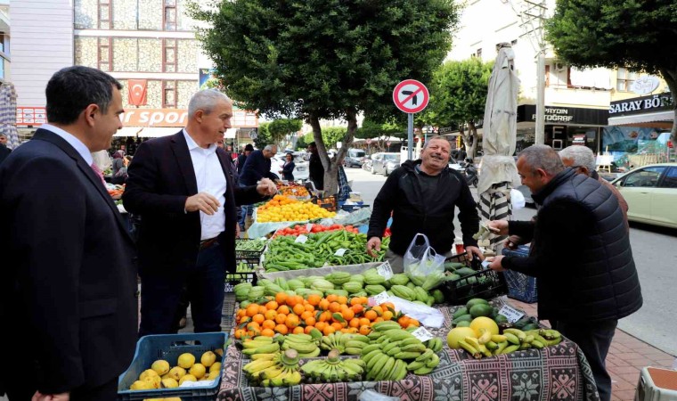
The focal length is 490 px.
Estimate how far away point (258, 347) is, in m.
2.96
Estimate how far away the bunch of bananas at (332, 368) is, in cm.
269.7
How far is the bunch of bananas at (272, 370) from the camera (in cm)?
269.1
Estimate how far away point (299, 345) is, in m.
2.99
